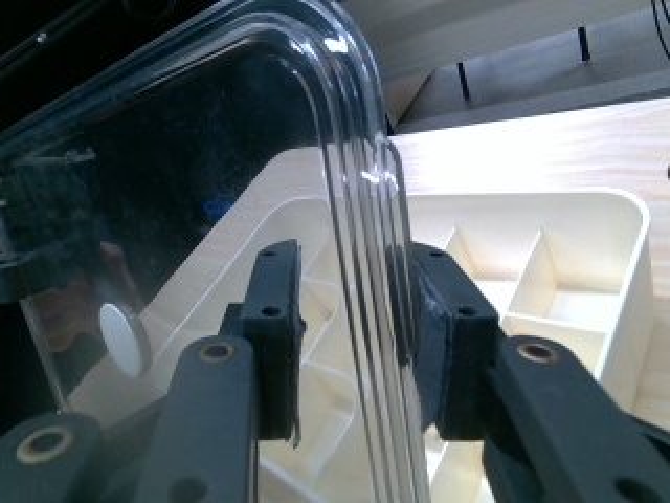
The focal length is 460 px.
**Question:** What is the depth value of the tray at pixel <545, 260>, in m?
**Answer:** 0.281m

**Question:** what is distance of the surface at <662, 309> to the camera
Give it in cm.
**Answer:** 26.2cm

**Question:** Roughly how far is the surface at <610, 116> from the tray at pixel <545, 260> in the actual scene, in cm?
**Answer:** 18.7cm

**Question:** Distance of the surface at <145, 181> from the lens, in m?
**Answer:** 0.200m

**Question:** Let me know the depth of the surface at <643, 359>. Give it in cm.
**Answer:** 24.3cm

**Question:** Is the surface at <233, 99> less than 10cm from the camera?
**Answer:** nope

